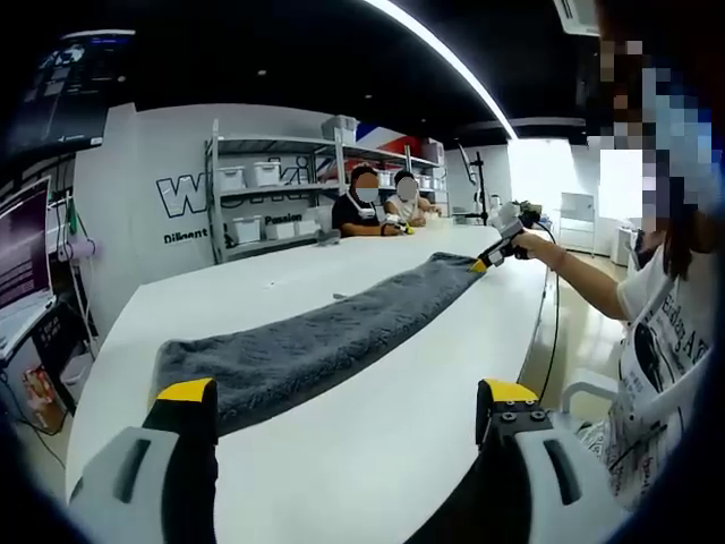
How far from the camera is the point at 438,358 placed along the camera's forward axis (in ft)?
0.859

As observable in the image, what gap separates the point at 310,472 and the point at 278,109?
141.27 inches

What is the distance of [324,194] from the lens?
126.74 inches

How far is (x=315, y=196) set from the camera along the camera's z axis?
3.153 metres

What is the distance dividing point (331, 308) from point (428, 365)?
0.181 m

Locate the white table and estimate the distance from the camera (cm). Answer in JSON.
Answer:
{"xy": [374, 453], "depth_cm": 14.7}

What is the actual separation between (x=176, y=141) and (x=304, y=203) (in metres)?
1.928

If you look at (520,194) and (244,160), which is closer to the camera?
(244,160)

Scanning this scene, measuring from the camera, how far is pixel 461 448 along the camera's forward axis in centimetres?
13.7

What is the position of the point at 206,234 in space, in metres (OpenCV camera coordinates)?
(-1.684, -0.455, 2.279)

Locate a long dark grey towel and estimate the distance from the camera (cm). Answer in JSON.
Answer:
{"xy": [312, 346], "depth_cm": 28.7}

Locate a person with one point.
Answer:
(668, 306)

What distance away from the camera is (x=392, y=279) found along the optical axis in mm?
513

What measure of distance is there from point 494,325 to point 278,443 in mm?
323

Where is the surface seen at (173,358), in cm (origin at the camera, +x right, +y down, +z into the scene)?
(-23.3, 10.7, 22.4)

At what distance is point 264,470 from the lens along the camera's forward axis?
0.127 m

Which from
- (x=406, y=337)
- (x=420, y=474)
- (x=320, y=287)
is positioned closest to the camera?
(x=420, y=474)

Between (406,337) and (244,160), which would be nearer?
(406,337)

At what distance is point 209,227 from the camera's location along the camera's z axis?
2288 mm

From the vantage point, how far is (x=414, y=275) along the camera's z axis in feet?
1.682
